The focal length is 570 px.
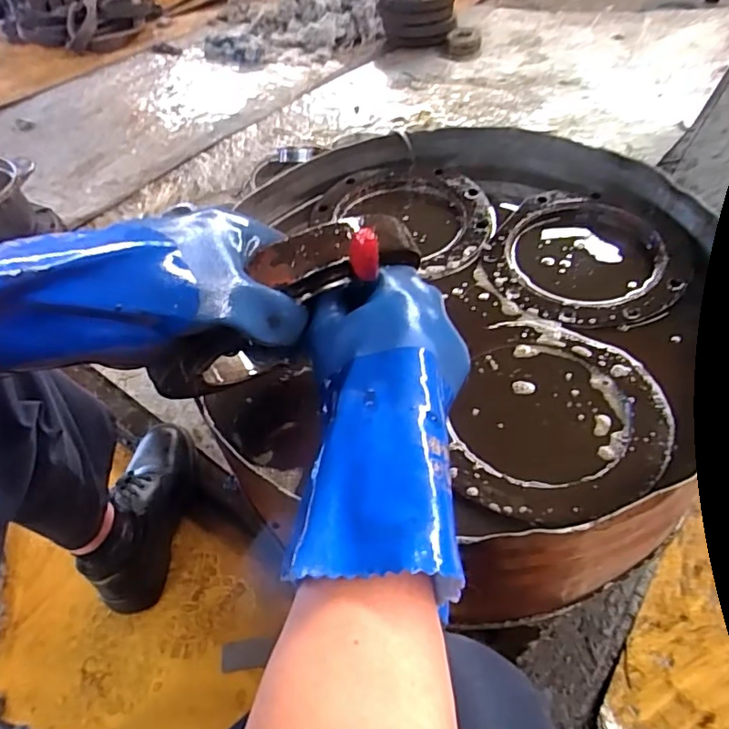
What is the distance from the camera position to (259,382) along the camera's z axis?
567 mm

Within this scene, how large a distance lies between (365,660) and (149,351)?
200 mm

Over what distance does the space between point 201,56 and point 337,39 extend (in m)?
0.49

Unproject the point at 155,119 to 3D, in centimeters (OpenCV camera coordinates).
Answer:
(-65.4, -76.5, 176.7)

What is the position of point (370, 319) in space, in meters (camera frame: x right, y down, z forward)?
(0.003, -0.026, 0.322)

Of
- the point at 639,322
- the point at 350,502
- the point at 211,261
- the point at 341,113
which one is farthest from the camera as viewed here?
the point at 341,113

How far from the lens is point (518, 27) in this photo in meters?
1.84

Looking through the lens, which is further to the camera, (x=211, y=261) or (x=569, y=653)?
(x=569, y=653)

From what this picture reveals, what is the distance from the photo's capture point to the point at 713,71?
57.94 inches

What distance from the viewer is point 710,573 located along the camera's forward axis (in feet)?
2.48

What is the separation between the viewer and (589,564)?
46.3 centimetres

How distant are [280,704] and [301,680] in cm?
1.1

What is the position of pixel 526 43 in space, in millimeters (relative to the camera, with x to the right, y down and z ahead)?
(511, -1015, 1786)

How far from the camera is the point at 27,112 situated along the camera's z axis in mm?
1794

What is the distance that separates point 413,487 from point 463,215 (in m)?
0.52

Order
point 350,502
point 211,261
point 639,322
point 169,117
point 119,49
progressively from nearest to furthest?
point 350,502 < point 211,261 < point 639,322 < point 169,117 < point 119,49

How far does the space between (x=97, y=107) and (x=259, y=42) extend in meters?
0.61

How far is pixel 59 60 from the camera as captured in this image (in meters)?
2.12

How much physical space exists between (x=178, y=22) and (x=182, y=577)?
2.36m

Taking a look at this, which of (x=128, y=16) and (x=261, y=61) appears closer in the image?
(x=261, y=61)

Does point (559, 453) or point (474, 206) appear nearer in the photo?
point (559, 453)

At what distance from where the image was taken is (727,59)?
58.19 inches

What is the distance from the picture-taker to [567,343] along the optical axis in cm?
56.0
